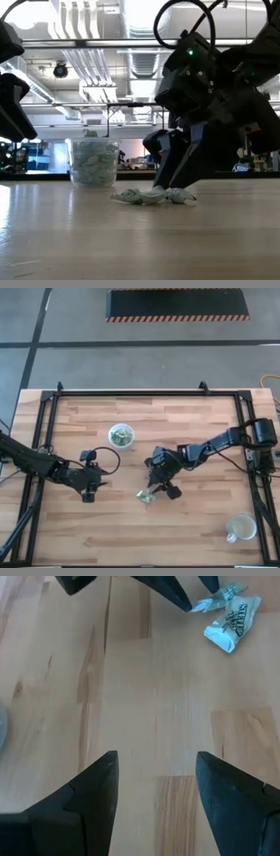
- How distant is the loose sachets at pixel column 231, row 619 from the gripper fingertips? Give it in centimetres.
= 16.6
